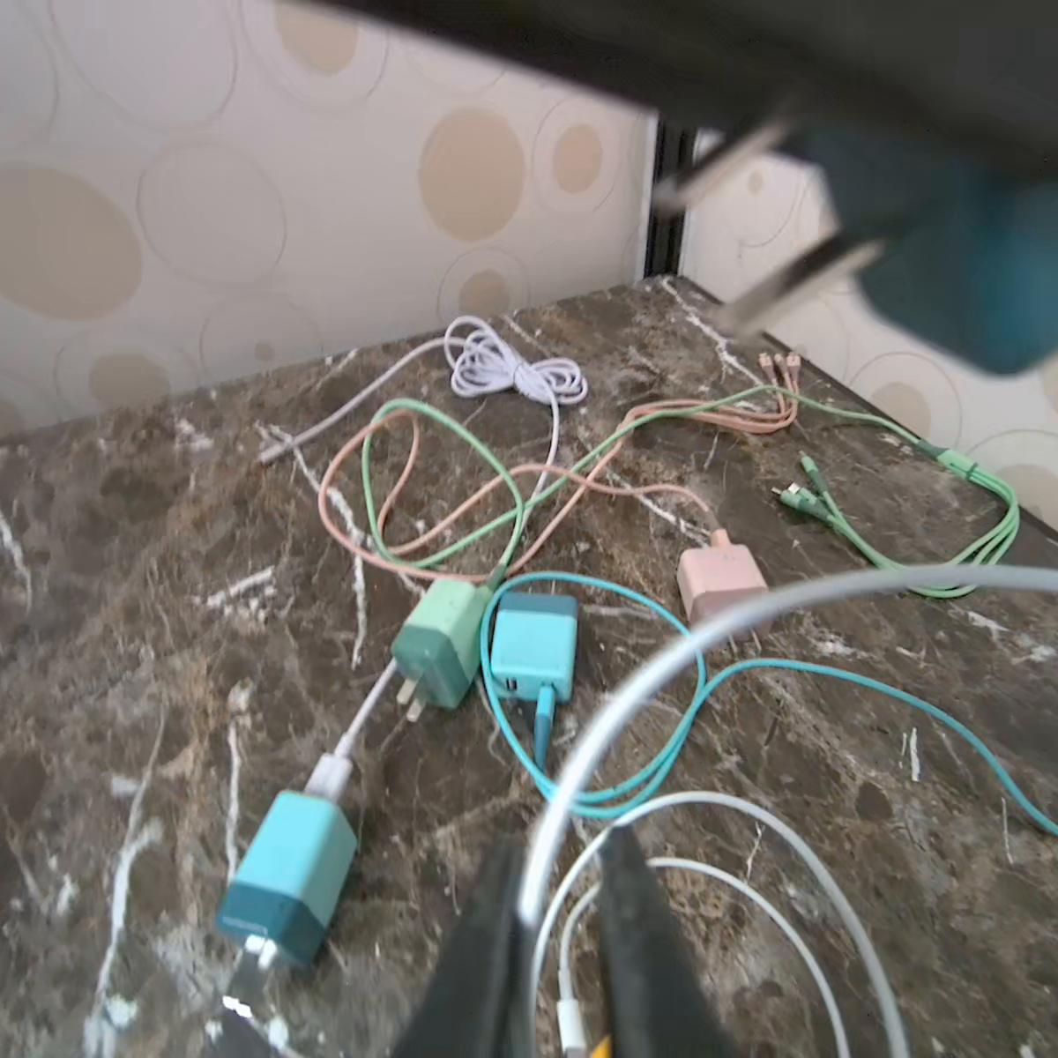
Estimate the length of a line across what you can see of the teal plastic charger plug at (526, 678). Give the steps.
Real size ≈ 3.9 cm
Edge pixels: (490, 675), (571, 682)
Size in the image = √((571 - 490)² + (682 - 675)²) = 81 px
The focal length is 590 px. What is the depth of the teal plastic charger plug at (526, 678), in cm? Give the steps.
Distance = focal length · real size / size in the image = 590 · 3.9 / 81 = 28.4 cm
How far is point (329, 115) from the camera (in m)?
0.476
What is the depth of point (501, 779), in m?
0.271
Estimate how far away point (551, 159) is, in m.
0.580
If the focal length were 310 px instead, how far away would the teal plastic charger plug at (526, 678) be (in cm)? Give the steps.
Distance = focal length · real size / size in the image = 310 · 3.9 / 81 = 14.9 cm
